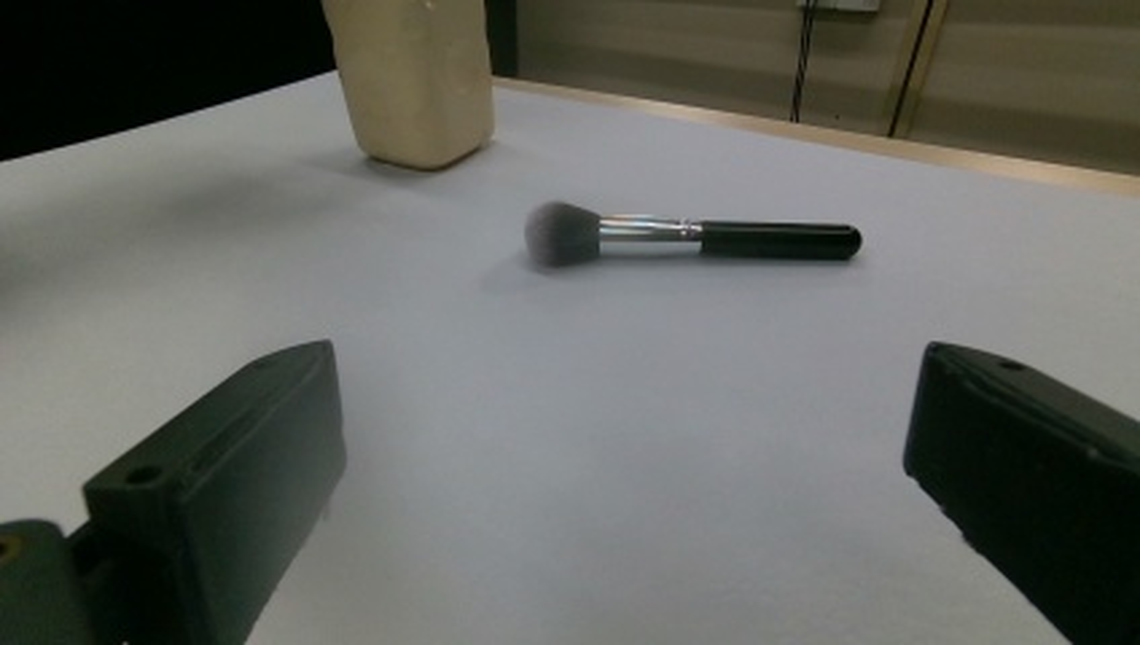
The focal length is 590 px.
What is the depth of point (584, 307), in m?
0.265
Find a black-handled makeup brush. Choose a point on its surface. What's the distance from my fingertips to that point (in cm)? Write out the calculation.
Where the fingertips would meet: pixel (615, 355), depth ≈ 11.2 cm
Black-handled makeup brush: pixel (568, 229), depth ≈ 28.4 cm
Ahead = object depth − fingertip depth = 28.4 − 11.2 = 17.2 cm
Right of the fingertips ≈ -0.9 cm
Down from the fingertips ≈ -5.1 cm
Straight-line distance = √(ahead² + right² + down²) = √(17.2² + (-0.9)² + (-5.1)²) = 18.0 cm
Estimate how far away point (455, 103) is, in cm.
38.1
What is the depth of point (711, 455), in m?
0.195
